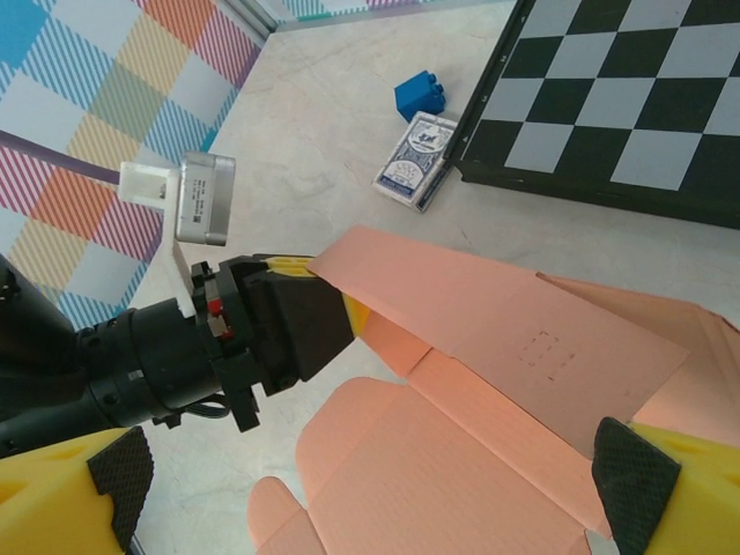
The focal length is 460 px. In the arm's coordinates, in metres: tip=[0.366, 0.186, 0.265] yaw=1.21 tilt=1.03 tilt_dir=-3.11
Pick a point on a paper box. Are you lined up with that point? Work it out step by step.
Paper box: at (463, 451)
Where the gripper would land if lowered vertically: (548, 477)
Offset right in the image ≈ -0.044 m
Offset up in the image ≈ 0.015 m
Image right, in the arm's axes = (cos(yaw), sin(yaw)) = (cos(1.21), sin(1.21)) = (0.353, 0.936)
Image up, in the arm's axes = (-sin(yaw), cos(yaw)) = (-0.936, 0.353)
Move = offset right × image right + offset up × image up = -0.044 × (0.353, 0.936) + 0.015 × (-0.936, 0.353) = (-0.030, -0.036) m
Target = tip + move = (0.366, 0.186) + (-0.030, -0.036) = (0.336, 0.150) m
Distance to move = √((-0.030)² + (-0.036)²) = 0.047 m
Lined up (within 0.02 m)? 0.047 ≥ 0.02, so no
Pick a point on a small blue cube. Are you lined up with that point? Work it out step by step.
Small blue cube: at (419, 93)
Where the gripper would land if lowered vertically: (548, 477)
Offset right in the image ≈ -0.077 m
Offset up in the image ≈ 0.356 m
Image right, in the arm's axes = (cos(yaw), sin(yaw)) = (cos(1.21), sin(1.21)) = (0.353, 0.936)
Image up, in the arm's axes = (-sin(yaw), cos(yaw)) = (-0.936, 0.353)
Move = offset right × image right + offset up × image up = -0.077 × (0.353, 0.936) + 0.356 × (-0.936, 0.353) = (-0.360, 0.054) m
Target = tip + move = (0.366, 0.186) + (-0.360, 0.054) = (0.006, 0.240) m
Distance to move = √((-0.360)² + 0.054²) = 0.364 m
Lined up (within 0.02 m)? 0.364 ≥ 0.02, so no
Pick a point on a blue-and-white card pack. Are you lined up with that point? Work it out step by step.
Blue-and-white card pack: at (419, 156)
Where the gripper would land if lowered vertically: (548, 477)
Offset right in the image ≈ -0.089 m
Offset up in the image ≈ 0.290 m
Image right, in the arm's axes = (cos(yaw), sin(yaw)) = (cos(1.21), sin(1.21)) = (0.353, 0.936)
Image up, in the arm's axes = (-sin(yaw), cos(yaw)) = (-0.936, 0.353)
Move = offset right × image right + offset up × image up = -0.089 × (0.353, 0.936) + 0.290 × (-0.936, 0.353) = (-0.303, 0.019) m
Target = tip + move = (0.366, 0.186) + (-0.303, 0.019) = (0.063, 0.205) m
Distance to move = √((-0.303)² + 0.019²) = 0.304 m
Lined up (within 0.02 m)? 0.304 ≥ 0.02, so no
